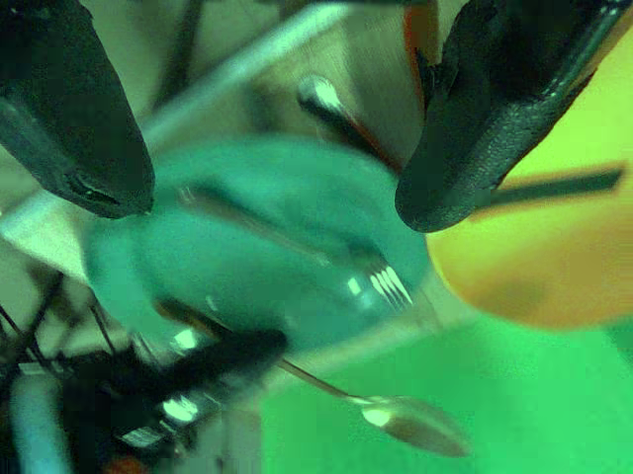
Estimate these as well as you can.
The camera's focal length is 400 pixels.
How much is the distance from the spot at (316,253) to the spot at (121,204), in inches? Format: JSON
{"answer_in": 8}
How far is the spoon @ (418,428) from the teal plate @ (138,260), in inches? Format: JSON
{"answer_in": 8}
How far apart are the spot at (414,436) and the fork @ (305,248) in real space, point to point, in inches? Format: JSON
{"answer_in": 5}
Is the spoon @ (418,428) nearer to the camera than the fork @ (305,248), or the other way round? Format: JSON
{"answer": "spoon"}
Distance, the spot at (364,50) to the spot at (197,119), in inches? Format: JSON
{"answer_in": 4}
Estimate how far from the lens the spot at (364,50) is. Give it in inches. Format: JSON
{"answer_in": 8}
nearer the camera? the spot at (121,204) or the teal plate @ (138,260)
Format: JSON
{"answer": "spot at (121,204)"}
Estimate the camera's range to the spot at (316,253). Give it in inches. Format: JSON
{"answer_in": 11}
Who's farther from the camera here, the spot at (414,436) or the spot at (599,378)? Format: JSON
{"answer": "spot at (599,378)"}
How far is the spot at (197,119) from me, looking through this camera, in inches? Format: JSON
{"answer_in": 9}
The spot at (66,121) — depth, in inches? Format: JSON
{"answer_in": 3}
